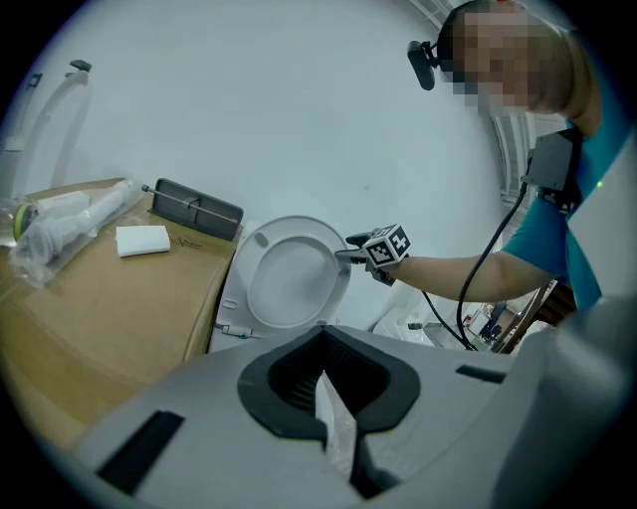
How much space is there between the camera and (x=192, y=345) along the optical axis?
4.96 inches

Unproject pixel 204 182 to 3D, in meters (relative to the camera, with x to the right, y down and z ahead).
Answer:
(-0.422, -0.257, 0.438)

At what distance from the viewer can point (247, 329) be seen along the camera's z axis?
0.42 m

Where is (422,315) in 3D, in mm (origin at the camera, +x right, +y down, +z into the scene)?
(849, 525, 1055)

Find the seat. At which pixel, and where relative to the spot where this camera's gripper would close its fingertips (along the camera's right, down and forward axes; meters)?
(289, 273), offset (-0.097, 0.007, 0.312)

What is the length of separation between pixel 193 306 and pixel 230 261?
0.19 meters

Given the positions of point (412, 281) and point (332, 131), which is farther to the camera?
point (332, 131)

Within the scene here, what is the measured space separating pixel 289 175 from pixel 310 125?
0.709 feet

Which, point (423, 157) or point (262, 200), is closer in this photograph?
point (262, 200)

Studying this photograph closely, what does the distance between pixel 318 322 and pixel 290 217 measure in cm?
39.3

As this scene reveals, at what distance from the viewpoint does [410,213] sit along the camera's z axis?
30.94 inches

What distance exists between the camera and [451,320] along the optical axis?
7.152 ft

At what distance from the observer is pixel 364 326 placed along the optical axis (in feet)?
3.54

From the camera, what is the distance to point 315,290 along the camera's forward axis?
1.557 ft

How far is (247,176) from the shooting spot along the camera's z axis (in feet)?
1.59

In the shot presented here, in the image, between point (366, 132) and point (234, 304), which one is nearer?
point (234, 304)

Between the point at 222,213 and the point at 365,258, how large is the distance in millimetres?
436

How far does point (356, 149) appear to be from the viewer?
0.56 metres
